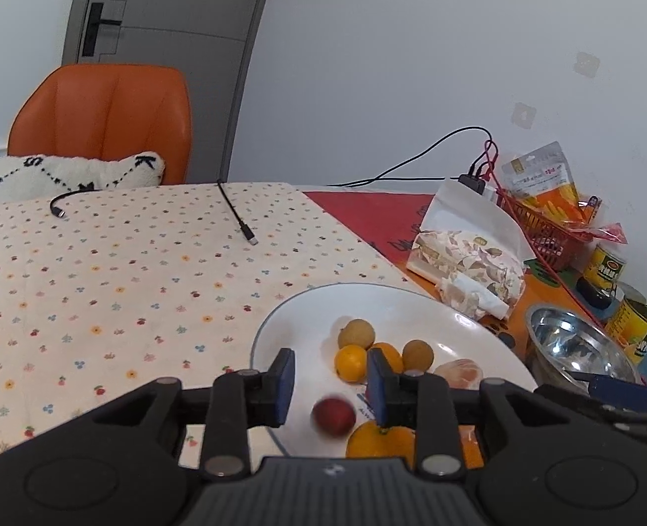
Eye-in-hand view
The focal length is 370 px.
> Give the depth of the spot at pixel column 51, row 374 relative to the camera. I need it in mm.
186
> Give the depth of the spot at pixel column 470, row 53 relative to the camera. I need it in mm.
782
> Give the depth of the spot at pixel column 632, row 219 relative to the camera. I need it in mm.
548
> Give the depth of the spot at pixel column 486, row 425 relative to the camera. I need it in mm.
81
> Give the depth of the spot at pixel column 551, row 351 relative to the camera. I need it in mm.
318
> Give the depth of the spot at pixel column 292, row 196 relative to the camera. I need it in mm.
556
